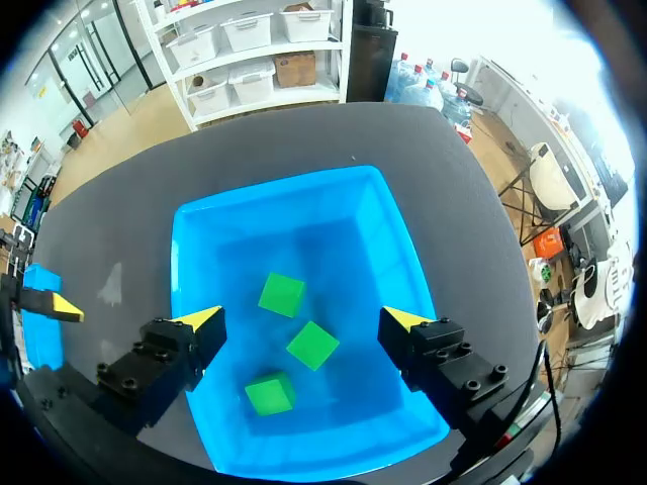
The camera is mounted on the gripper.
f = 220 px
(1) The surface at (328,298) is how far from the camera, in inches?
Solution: about 7.4 in
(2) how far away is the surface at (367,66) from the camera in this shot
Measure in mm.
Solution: about 1066 mm
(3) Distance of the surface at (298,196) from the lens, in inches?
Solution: about 6.5 in
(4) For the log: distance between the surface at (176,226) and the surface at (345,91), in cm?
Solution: about 146.8 cm
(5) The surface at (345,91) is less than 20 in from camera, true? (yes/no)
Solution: no
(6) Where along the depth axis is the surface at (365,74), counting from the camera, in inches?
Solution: about 44.4 in
